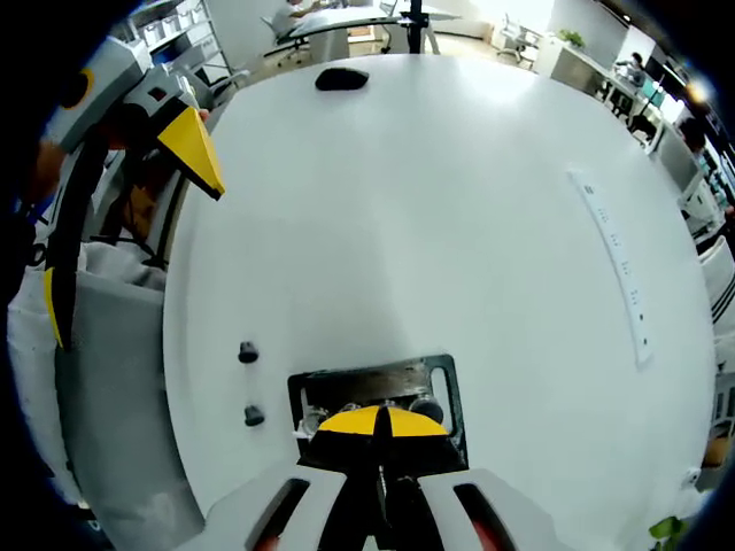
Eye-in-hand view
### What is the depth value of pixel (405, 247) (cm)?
21.7

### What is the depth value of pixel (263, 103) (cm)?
31.4

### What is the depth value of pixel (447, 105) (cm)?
28.4

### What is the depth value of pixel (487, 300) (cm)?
20.0

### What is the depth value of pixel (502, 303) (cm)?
19.9

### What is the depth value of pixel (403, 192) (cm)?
23.4

